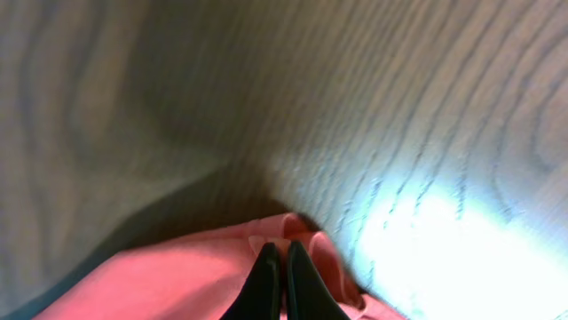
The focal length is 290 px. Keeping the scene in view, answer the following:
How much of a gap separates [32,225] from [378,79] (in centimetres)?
18.5

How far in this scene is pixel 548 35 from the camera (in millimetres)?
108

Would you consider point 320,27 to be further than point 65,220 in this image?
No

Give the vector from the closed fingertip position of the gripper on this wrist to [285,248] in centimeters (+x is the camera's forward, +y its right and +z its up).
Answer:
(-0.4, 0.1, 0.7)

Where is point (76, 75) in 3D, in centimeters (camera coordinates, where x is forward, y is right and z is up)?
(12.8, -9.2, 3.8)

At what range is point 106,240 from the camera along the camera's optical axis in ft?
0.482

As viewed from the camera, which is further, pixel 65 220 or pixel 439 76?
pixel 65 220

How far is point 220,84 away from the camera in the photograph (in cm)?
12.3

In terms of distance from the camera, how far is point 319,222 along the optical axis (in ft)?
0.439

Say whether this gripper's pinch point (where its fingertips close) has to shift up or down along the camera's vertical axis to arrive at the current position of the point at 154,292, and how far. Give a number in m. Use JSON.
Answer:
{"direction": "down", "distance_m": 0.033}

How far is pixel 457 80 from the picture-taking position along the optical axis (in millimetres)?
114

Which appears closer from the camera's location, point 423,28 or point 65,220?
point 423,28

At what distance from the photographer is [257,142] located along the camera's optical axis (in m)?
0.128

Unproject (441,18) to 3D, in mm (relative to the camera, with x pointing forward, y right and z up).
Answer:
(110, 62, 54)

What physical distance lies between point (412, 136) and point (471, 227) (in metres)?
0.050

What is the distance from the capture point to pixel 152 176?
0.447 feet

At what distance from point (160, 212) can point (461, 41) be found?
0.496 ft

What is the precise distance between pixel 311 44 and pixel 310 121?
0.031m

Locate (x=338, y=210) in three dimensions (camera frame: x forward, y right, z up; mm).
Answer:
(131, 26, -23)

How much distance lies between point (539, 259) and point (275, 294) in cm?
13.5

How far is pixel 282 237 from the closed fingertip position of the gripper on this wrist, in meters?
0.036

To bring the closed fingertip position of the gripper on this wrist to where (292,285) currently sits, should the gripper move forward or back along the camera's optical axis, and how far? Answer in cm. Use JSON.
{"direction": "back", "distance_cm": 2.9}

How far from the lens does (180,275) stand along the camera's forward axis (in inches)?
5.54

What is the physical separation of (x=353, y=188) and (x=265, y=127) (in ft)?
0.155

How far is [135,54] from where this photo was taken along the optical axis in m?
0.124
